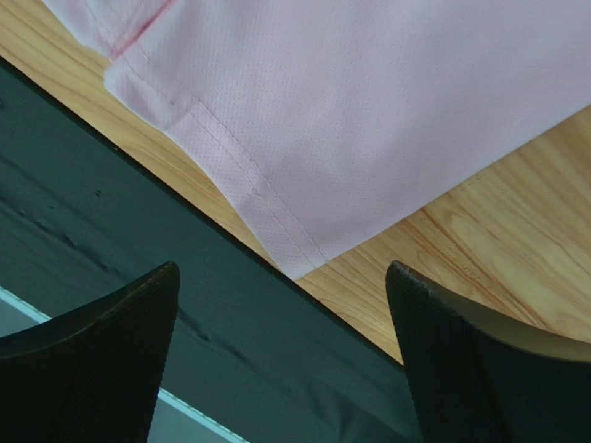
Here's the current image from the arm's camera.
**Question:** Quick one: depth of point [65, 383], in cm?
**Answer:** 7.3 centimeters.

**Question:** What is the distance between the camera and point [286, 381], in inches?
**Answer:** 8.9 inches.

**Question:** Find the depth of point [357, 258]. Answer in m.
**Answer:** 0.183 meters.

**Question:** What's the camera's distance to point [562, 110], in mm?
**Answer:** 140 millimeters.

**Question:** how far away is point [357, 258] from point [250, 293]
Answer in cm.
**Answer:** 5.7 centimeters.

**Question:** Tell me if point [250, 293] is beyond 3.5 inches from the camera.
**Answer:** Yes.

